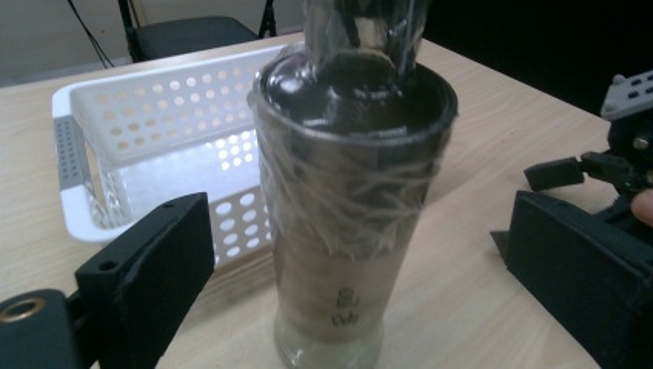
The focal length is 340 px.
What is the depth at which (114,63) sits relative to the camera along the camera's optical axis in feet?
4.326

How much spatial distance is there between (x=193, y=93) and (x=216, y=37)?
89.3cm

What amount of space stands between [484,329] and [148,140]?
305 millimetres

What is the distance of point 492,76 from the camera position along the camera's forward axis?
1.568 ft

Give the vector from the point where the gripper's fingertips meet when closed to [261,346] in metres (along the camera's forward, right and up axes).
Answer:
(0.080, -0.048, -0.087)

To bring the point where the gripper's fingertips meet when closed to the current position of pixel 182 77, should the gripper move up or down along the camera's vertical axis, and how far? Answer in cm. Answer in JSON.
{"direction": "up", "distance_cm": 10.0}

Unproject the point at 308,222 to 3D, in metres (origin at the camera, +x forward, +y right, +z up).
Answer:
(0.095, -0.005, -0.011)

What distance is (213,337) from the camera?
0.644 ft

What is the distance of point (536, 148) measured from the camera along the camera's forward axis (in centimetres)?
35.1

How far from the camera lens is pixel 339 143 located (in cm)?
7.4

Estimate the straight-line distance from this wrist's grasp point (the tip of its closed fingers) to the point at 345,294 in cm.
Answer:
3.2

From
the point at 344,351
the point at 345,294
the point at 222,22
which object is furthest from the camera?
the point at 222,22

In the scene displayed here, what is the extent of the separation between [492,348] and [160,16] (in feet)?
4.871

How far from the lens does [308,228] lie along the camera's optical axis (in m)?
0.097

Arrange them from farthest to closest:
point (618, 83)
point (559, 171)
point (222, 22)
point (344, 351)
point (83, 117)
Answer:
point (222, 22), point (559, 171), point (83, 117), point (618, 83), point (344, 351)

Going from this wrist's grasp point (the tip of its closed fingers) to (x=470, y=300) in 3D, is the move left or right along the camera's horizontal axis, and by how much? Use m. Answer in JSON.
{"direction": "right", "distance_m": 0.086}

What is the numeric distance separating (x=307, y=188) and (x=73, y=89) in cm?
25.5

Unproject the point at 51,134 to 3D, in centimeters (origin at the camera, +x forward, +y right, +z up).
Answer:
(32.8, -27.3, 5.0)

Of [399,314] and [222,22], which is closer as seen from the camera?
[399,314]

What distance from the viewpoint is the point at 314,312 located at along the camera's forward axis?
13.1 centimetres

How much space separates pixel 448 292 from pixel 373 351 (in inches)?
2.81

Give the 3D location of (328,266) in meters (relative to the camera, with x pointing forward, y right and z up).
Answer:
(0.107, 0.001, -0.026)

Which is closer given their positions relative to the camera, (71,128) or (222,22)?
(71,128)

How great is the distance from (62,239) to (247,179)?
0.141 metres

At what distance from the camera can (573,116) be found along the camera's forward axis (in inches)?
15.90

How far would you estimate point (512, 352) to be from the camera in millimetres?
197

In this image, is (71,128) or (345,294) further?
(71,128)
